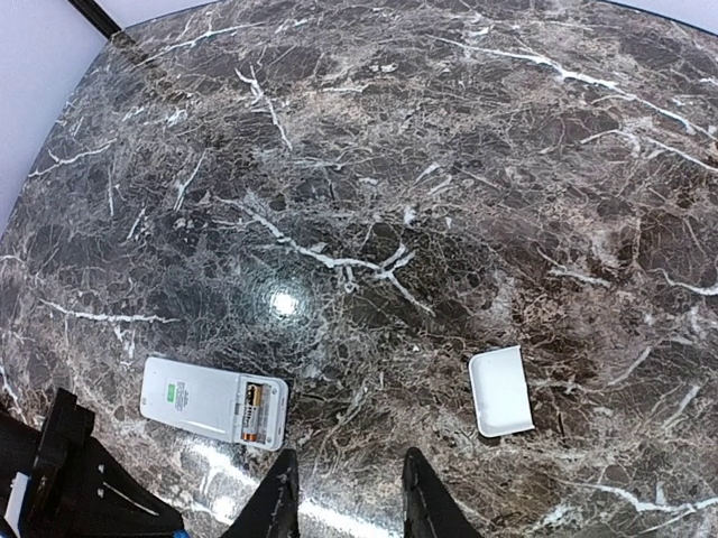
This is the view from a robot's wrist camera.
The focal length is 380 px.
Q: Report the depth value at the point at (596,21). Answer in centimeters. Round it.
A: 29 centimeters
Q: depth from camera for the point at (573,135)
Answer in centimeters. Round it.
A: 27 centimeters
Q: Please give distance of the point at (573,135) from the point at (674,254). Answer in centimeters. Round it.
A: 13 centimeters
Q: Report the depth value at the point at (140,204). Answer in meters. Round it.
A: 0.39 meters
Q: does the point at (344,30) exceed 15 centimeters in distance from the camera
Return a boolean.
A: true
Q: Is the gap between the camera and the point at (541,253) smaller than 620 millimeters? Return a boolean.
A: true
